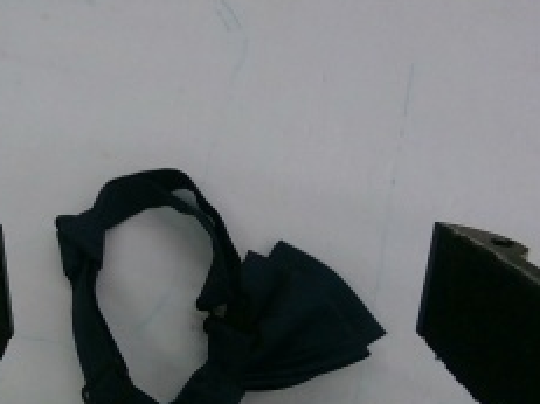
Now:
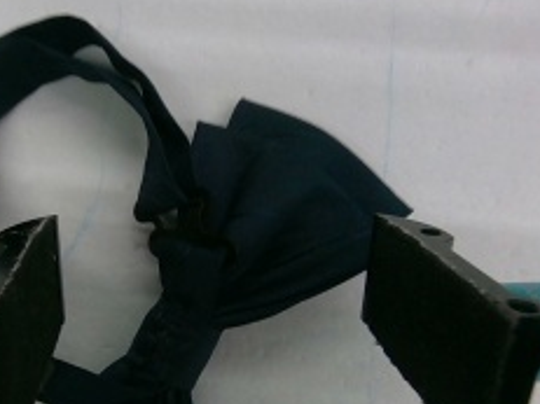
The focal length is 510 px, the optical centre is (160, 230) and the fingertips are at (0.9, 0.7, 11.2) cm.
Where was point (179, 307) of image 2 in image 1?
[218, 369]
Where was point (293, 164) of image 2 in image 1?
[308, 289]
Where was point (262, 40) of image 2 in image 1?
[300, 205]
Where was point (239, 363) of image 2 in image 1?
out of view
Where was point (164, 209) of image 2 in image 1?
[217, 303]
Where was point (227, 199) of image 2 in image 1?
[262, 304]
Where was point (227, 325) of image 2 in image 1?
[250, 388]
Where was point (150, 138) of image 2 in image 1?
[215, 254]
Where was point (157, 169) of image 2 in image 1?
[217, 275]
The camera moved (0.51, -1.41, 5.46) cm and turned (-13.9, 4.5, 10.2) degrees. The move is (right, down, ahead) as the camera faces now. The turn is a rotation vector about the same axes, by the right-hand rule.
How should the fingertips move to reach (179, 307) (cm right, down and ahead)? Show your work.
In image 1: (218, 369)
Lens distortion: small
With the camera's turn undone = (218, 369) rotated by (13.9, -4.5, -10.2) degrees = (188, 234)
Disparity in y = 234 - 307 = -73 px
Pixels from centre = 234 - 230 = 4 px
Depth = (focal length · move down - pixels from centre · move ahead) / disparity = (510 · (-1.41) - 4 · 5.46) / (-73) = (-719.1 - 21.84) / (-73) = -740.94 / (-73) = 10.1 cm
Right of the camera = (x - centre x) · depth / focal length = (179 - 160) · 10.1 / 510 = 0.4 cm
Down from the camera = (y - centre y) · depth / focal length = (307 - 230) · 10.1 / 510 = 1.5 cm
From the fingertips = (right, down, depth) - fingertips = (0.4, 1.5, 10.1) - (0.9, 0.7, 11.2) = (-0.5, 0.8, -1.1) cm
Would the fingertips close on that exact spot? yes
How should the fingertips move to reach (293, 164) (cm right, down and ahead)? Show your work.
In image 1: (308, 289)
Lens distortion: small
With the camera's turn undone = (308, 289) rotated by (13.9, -4.5, -10.2) degrees = (263, 142)
Disparity in x = 263 - 293 = -30 px
Pixels from centre = 263 - 160 = 103 px
Depth = (focal length · move right - pixels from centre · move ahead) / disparity = (510 · 0.51 - 103 · 5.46) / (-30) = (260.1 - 562.38) / (-30) = -302.28 / (-30) = 10.1 cm
Right of the camera = (x - centre x) · depth / focal length = (293 - 160) · 10.1 / 510 = 2.6 cm
Down from the camera = (y - centre y) · depth / focal length = (164 - 230) · 10.1 / 510 = -1.3 cm
From the fingertips = (right, down, depth) - fingertips = (2.6, -1.3, 10.1) - (0.9, 0.7, 11.2) = (1.7, -2.0, -1.1) cm
Would the fingertips close on that exact spot? no
